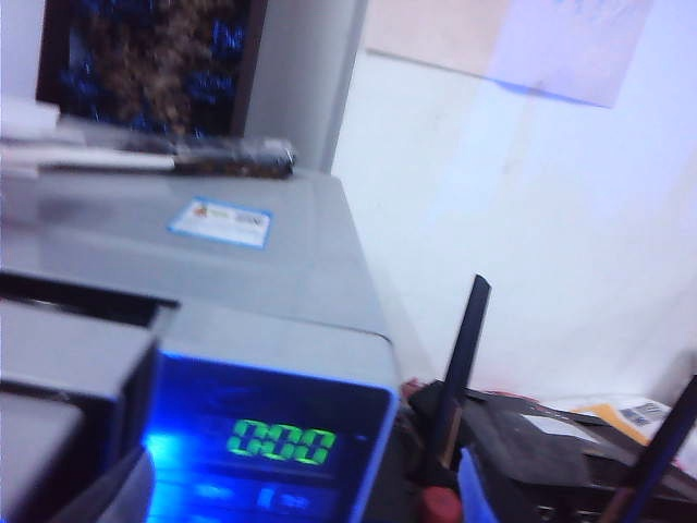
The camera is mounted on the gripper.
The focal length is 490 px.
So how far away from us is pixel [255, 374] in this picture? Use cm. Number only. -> 15.1
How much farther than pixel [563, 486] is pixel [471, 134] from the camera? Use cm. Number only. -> 17.6
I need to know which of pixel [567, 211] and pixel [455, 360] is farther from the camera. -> pixel [567, 211]
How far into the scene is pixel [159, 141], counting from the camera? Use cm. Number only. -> 33.3
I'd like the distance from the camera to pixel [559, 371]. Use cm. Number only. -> 69.1
